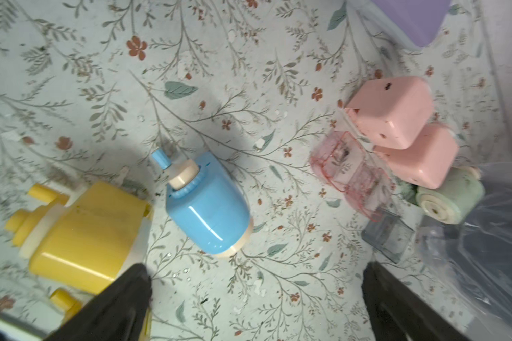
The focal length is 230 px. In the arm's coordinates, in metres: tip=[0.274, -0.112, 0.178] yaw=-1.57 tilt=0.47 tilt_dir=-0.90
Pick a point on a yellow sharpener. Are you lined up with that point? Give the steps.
Yellow sharpener: at (83, 230)
Going straight down, the gripper lands at: (219, 193)
Error right in the picture ≈ -0.091 m
Error up in the picture ≈ -0.014 m
Picture right, in the arm's axes = (cos(yaw), sin(yaw)) = (cos(-1.57), sin(-1.57)) = (0.001, -1.000)
Picture up, in the arm's axes = (-sin(yaw), cos(yaw)) = (1.000, 0.001)
Move = error right × picture right + error up × picture up = -0.091 × (0.001, -1.000) + (-0.014) × (1.000, 0.001) = (-0.014, 0.091) m
Target = tip + move = (0.274, -0.112) + (-0.014, 0.091) = (0.260, -0.021) m
Length of the move = √((-0.014)² + 0.091²) = 0.092 m
Lined up (within 0.02 m)? 0.092 ≥ 0.02, so no
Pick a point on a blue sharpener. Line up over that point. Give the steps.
Blue sharpener: at (209, 205)
Going straight down, the gripper lands at: (219, 193)
Error right in the picture ≈ -0.008 m
Error up in the picture ≈ -0.007 m
Picture right, in the arm's axes = (cos(yaw), sin(yaw)) = (cos(-1.57), sin(-1.57)) = (0.001, -1.000)
Picture up, in the arm's axes = (-sin(yaw), cos(yaw)) = (1.000, 0.001)
Move = error right × picture right + error up × picture up = -0.008 × (0.001, -1.000) + (-0.007) × (1.000, 0.001) = (-0.007, 0.008) m
Target = tip + move = (0.274, -0.112) + (-0.007, 0.008) = (0.267, -0.104) m
Length of the move = √((-0.007)² + 0.008²) = 0.011 m
Lined up before the move (within 0.02 m)? 0.011 < 0.02, so yes
